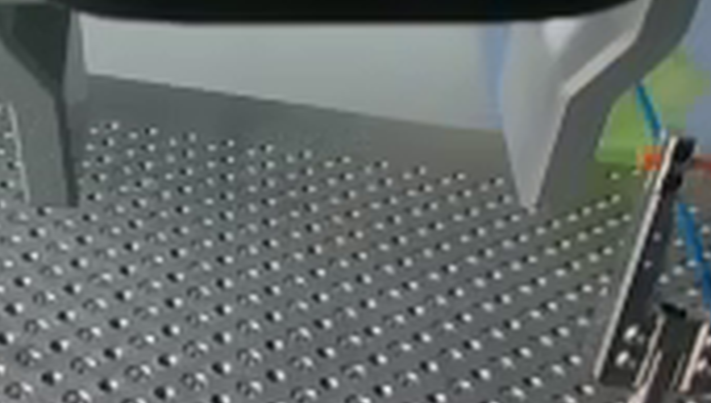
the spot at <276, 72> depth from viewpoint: 116.8 cm
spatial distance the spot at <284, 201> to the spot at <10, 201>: 13.0 cm
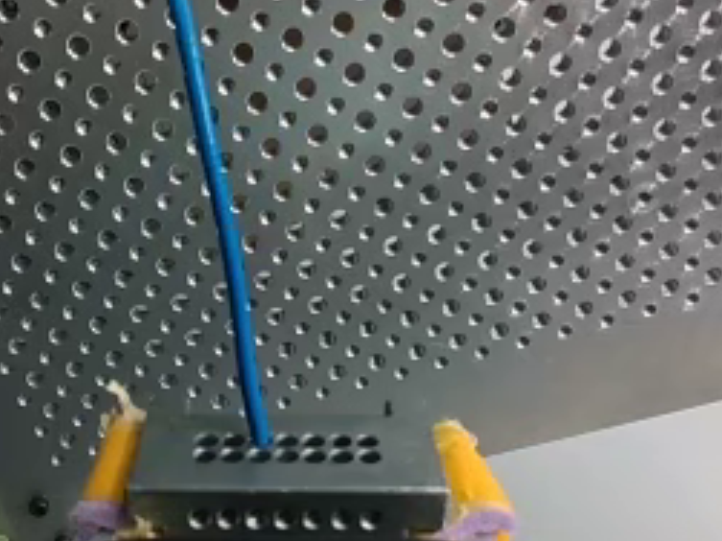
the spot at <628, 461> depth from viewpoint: 47.6 cm
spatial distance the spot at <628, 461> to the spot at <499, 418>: 8.1 cm
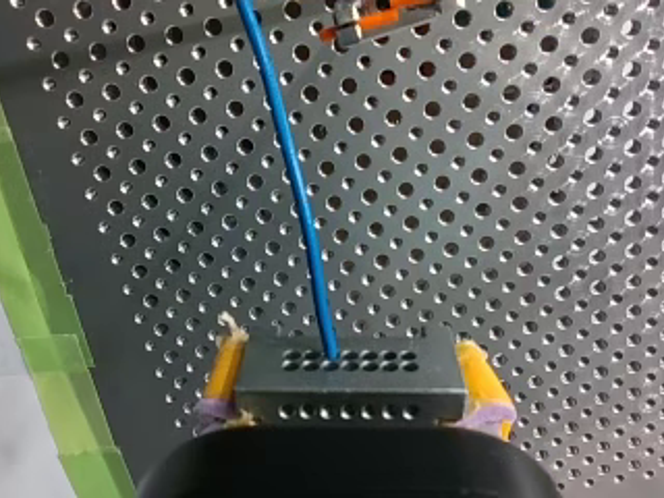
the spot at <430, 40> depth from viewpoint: 31.2 cm
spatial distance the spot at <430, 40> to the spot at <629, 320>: 20.3 cm
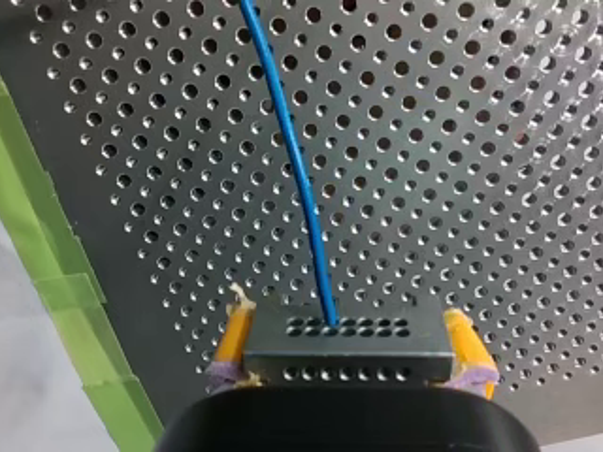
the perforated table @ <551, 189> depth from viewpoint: 34.8 cm
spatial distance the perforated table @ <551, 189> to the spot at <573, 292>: 8.5 cm
